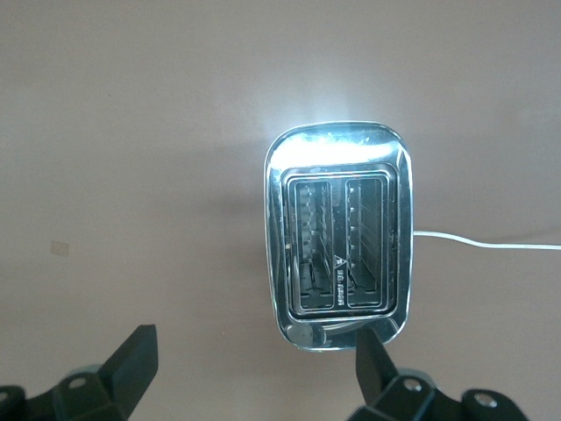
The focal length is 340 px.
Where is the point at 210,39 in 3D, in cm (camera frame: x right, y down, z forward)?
(-10.5, -25.1, 49.2)

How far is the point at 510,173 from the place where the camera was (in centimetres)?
51.7

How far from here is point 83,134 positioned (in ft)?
1.70

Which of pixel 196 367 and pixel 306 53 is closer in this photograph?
pixel 306 53

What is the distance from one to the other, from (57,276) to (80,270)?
41mm

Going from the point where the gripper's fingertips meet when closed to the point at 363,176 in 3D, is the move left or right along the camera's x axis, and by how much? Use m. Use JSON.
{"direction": "right", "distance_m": 0.092}

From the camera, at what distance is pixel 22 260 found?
0.56 metres

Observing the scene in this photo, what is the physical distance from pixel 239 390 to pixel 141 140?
45.2 cm

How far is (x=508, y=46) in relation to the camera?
19.16 inches

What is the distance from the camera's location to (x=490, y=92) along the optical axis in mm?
498

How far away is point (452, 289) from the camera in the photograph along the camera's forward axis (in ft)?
1.81

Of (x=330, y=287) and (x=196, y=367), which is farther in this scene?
(x=196, y=367)

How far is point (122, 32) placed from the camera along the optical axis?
49.3 centimetres

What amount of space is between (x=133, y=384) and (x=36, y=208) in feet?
1.77

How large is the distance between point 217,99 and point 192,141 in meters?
0.07

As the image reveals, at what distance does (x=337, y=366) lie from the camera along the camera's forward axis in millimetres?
580

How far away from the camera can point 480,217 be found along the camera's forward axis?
0.53 m

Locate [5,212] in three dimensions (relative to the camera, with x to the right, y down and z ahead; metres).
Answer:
(-0.447, 0.001, 0.543)

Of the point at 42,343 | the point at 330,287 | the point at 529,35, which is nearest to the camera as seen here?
the point at 330,287

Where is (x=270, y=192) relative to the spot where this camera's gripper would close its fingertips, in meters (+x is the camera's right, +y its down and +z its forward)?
(-0.002, -0.080, 0.189)

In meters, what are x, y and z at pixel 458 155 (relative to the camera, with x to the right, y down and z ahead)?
(0.267, -0.086, 0.514)

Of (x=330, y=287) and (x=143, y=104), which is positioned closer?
(x=330, y=287)

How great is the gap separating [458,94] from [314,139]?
0.30 metres

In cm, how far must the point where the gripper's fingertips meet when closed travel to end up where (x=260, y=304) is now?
41.0

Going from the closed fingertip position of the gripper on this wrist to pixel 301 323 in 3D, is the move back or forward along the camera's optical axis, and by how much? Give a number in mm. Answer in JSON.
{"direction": "forward", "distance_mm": 209}

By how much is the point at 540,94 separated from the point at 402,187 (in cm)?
33.4

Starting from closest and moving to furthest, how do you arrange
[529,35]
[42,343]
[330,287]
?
[330,287], [529,35], [42,343]
